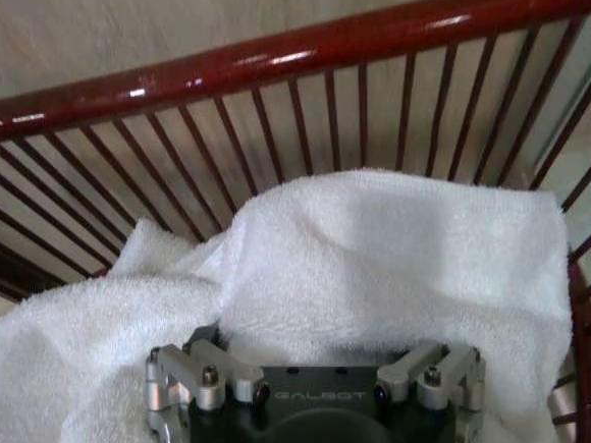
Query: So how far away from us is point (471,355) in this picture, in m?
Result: 0.149m
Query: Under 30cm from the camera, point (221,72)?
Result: yep
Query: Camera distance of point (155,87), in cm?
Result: 17.5cm
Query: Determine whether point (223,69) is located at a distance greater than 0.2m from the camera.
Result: nope
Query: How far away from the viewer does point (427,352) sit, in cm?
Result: 15.2cm
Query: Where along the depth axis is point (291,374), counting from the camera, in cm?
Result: 14.1cm
